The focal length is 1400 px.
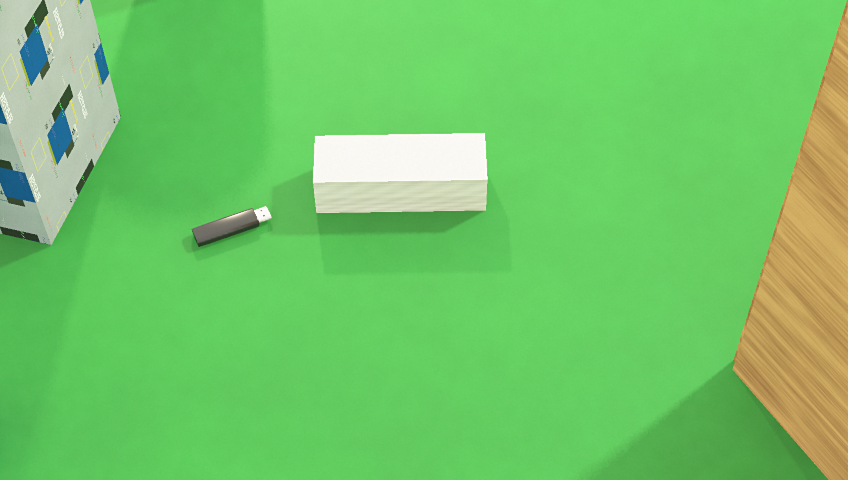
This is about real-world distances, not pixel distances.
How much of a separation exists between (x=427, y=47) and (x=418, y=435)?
25.0 cm

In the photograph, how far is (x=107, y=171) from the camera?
29.03 inches

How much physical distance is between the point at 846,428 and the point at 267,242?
294 mm

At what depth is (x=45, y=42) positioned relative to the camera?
65.4 centimetres

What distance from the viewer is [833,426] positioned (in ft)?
1.98

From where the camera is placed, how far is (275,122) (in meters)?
0.76

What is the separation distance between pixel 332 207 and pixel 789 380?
24.3 centimetres

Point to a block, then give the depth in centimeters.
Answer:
(400, 173), 70.3 centimeters

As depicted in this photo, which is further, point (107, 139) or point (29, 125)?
point (107, 139)

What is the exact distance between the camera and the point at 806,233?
0.56 meters

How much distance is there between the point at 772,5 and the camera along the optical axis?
31.92 inches

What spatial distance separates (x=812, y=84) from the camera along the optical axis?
2.534 feet

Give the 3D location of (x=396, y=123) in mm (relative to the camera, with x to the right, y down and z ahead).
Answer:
(-15, -63, 757)

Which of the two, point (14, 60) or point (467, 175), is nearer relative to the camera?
point (14, 60)

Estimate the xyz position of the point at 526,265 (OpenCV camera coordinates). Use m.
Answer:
(0.051, 0.013, 0.698)

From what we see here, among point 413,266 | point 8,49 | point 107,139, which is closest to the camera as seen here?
point 8,49

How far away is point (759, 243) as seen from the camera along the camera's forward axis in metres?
0.71

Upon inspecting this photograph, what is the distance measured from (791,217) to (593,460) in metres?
0.15
